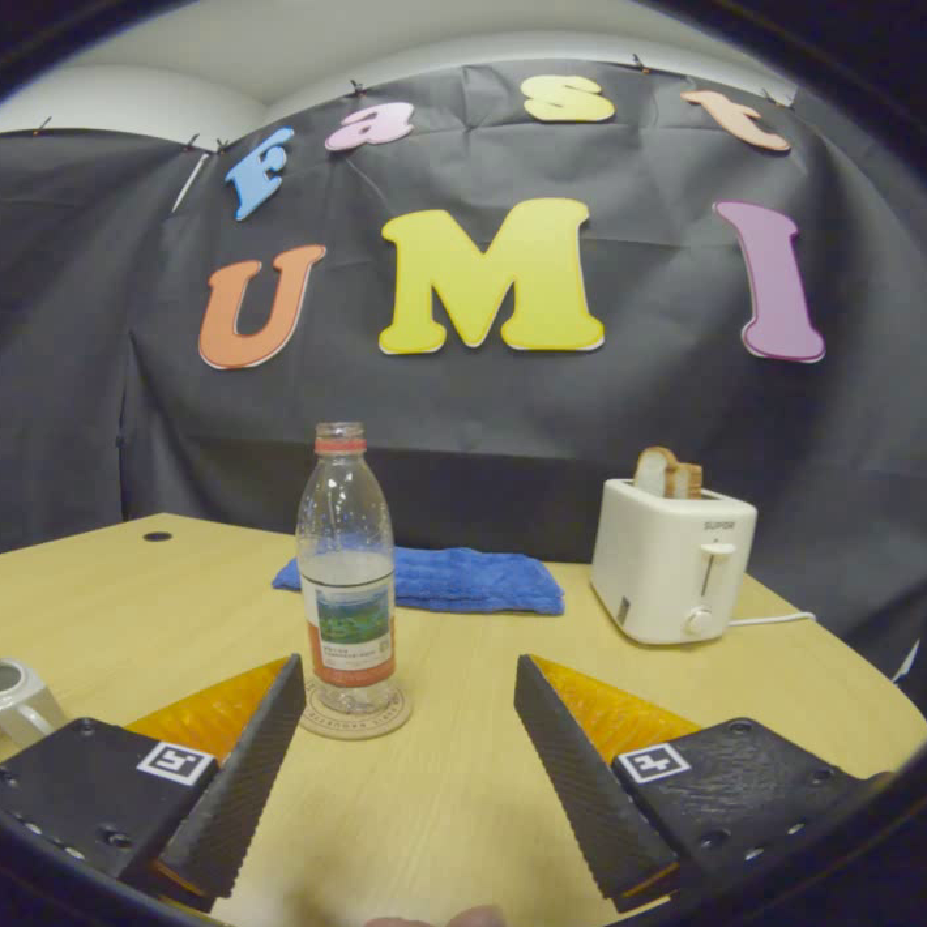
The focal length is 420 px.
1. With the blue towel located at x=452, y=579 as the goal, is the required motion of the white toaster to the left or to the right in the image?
left
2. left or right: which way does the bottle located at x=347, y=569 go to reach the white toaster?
right
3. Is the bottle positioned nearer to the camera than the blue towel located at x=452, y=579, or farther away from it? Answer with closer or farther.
closer
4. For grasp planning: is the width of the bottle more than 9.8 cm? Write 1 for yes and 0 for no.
0
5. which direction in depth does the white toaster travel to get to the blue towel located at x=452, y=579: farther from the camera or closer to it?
farther
